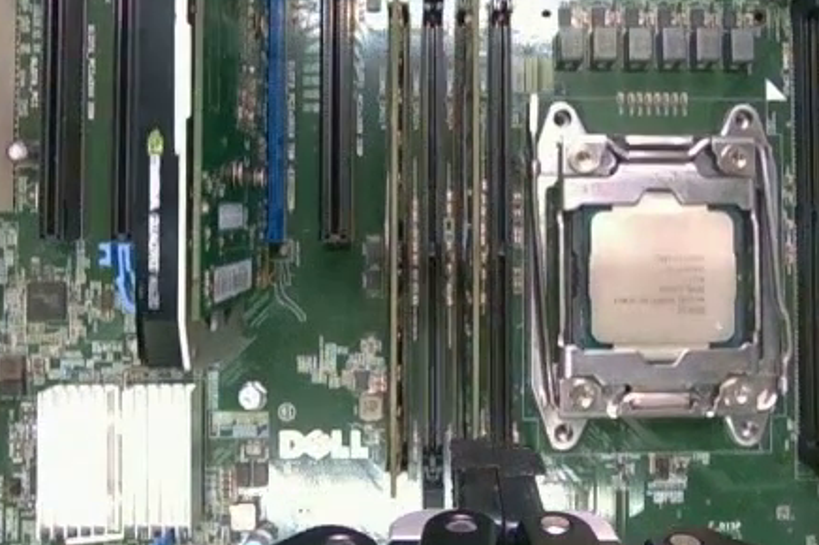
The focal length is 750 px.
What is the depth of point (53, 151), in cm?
21.7
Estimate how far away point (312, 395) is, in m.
0.223
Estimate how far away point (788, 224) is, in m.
0.228
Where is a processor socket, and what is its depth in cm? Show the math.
Pixel: (656, 290)
Opposite edges: (658, 136), (658, 416)
Size in the image = 416 − 136 = 280 px
True size ≈ 8.3 cm
Distance = focal length × true size / size in the image = 750 × 8.3 / 280 = 22.2 cm
